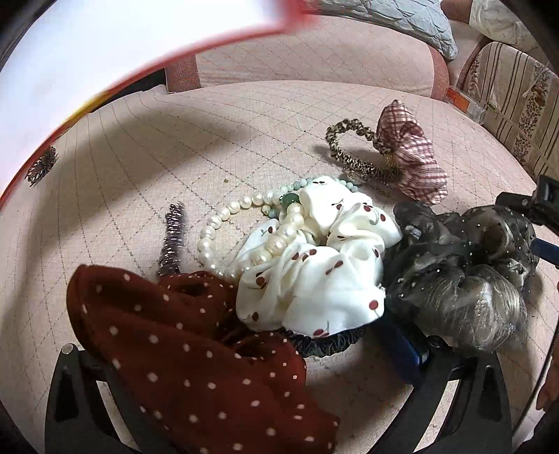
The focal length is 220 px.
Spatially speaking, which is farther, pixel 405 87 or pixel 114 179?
pixel 405 87

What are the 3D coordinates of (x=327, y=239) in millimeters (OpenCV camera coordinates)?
(22, 2, 93)

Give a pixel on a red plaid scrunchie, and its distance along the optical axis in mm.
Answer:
[412,154], 122 mm

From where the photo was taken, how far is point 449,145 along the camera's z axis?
220 mm

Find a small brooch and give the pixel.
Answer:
(42, 168)

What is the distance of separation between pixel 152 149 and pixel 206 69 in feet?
1.052

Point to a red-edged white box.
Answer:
(115,52)

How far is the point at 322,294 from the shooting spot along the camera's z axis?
0.063 metres

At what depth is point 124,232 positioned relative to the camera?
13.4cm

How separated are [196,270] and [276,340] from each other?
6.8 cm

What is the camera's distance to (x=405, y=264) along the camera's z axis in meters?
0.076

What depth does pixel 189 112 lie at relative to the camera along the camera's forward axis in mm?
262

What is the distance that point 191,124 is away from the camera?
0.763 feet

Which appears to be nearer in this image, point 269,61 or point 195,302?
point 195,302

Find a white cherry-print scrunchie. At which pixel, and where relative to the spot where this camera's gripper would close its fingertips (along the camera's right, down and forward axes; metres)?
(314, 265), offset (0.013, -0.024, -0.060)

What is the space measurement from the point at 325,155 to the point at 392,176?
0.210 feet

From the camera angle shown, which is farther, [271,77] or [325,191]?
[271,77]

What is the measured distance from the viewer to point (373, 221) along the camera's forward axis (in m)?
0.084

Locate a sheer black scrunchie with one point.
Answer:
(465, 279)

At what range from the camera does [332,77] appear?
1.304 ft

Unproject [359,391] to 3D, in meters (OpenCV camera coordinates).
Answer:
(0.039, 0.075, 0.076)

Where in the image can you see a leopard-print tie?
[353, 147]

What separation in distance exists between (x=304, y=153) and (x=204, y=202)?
0.101 metres
